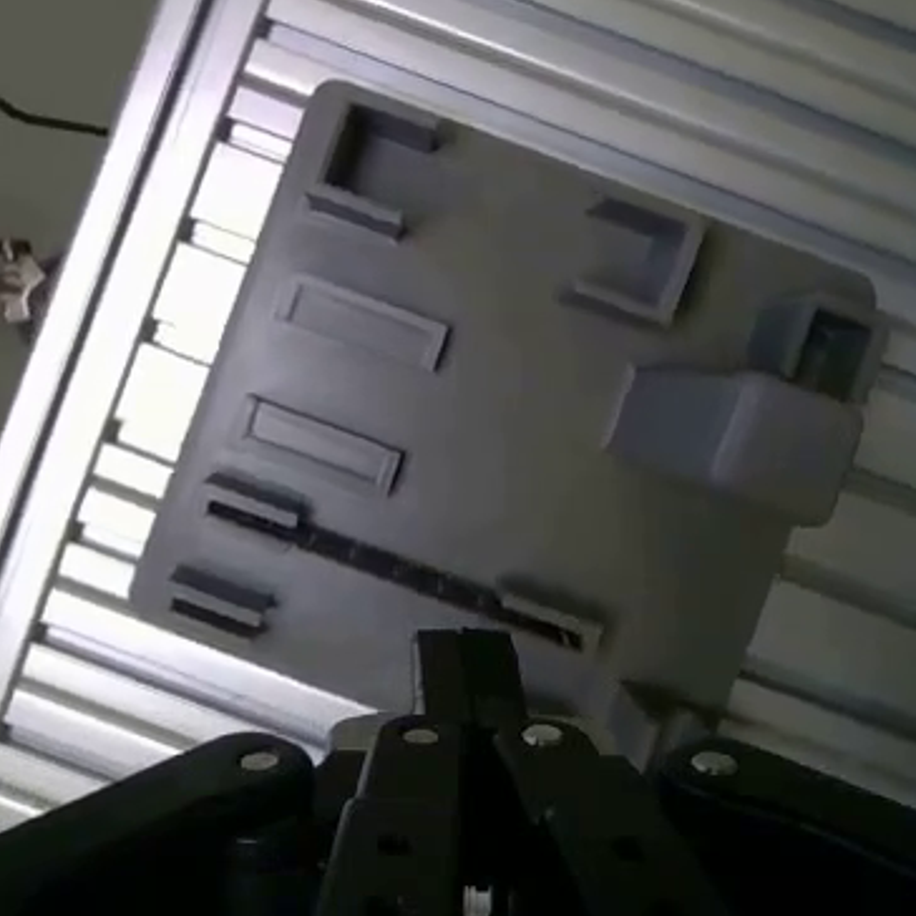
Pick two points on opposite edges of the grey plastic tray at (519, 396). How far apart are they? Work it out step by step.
Physical size ≈ 21.5 cm
Edges: (221, 343), (781, 549)
Size in pixels = √((781 - 221)² + (549 - 343)²) = 597 px
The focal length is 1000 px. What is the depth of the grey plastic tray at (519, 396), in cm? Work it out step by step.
Depth = focal length · physical size / size in pixels = 1000 · 21.5 / 597 = 36.0 cm
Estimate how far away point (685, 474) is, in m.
0.24
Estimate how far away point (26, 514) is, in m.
0.37
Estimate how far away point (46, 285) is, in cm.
87.2
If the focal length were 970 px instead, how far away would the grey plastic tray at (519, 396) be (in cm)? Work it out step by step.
Depth = focal length · physical size / size in pixels = 970 · 21.5 / 597 = 34.9 cm
